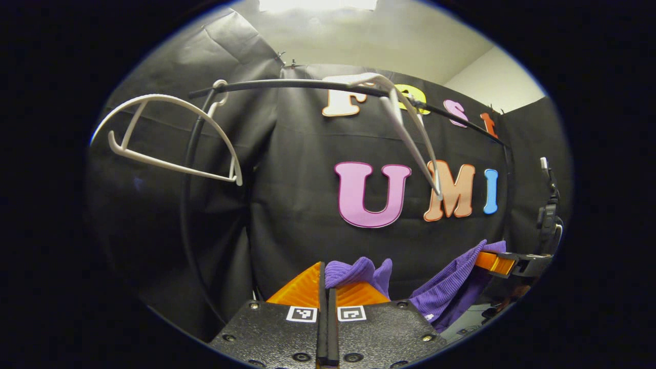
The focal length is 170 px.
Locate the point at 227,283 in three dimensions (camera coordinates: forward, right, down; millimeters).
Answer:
(399, -356, 387)

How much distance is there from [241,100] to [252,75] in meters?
0.17

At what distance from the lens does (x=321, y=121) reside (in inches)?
25.68

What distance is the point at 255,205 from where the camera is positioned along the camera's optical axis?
1.914 ft

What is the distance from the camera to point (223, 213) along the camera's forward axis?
0.43m

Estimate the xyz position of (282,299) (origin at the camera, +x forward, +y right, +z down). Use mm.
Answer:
(74, -28, 76)

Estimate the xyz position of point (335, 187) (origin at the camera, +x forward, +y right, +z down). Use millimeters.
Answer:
(620, 28, 3)

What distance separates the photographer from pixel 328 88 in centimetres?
22.3

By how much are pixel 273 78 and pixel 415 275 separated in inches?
49.50

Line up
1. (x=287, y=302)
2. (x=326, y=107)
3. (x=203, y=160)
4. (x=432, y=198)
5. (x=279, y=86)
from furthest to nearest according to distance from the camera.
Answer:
(x=326, y=107)
(x=432, y=198)
(x=203, y=160)
(x=279, y=86)
(x=287, y=302)

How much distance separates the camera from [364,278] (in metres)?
0.10

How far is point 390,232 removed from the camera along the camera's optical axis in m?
0.60

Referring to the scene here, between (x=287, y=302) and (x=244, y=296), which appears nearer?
(x=287, y=302)

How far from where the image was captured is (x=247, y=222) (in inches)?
22.59

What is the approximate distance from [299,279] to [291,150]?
0.59 metres

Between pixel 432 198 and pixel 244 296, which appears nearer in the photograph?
pixel 244 296

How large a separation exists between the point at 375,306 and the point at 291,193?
56.6cm

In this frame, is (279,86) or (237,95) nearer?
(279,86)

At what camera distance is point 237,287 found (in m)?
0.42

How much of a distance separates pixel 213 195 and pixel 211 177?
0.647 feet

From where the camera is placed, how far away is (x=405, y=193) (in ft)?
2.00

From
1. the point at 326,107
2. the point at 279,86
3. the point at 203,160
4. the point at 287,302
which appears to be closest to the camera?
the point at 287,302

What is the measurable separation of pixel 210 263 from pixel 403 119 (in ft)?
3.19
